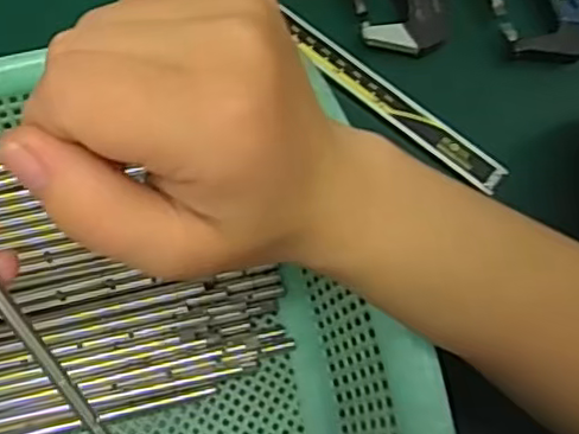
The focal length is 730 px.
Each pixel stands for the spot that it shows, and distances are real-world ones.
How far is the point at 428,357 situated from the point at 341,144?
8.8 cm

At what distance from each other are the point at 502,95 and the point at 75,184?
29.3 centimetres

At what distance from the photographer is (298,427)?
1.055 feet

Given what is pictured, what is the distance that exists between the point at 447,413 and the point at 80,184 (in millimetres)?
156

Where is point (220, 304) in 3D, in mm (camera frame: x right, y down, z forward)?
(-33, 37, 322)

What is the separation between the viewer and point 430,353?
0.27 metres

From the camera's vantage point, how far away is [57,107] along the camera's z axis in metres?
0.16

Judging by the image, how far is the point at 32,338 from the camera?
218 mm

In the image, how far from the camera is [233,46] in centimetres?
16.5

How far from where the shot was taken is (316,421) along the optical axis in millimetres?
321

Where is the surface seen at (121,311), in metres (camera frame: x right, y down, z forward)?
(-0.073, 0.040, 0.307)

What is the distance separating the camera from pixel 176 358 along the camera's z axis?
31.3 cm

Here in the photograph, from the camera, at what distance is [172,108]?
156mm

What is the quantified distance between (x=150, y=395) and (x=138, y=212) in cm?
15.6

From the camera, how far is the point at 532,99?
411 mm

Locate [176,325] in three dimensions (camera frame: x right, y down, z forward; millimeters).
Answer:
(-50, 46, 311)
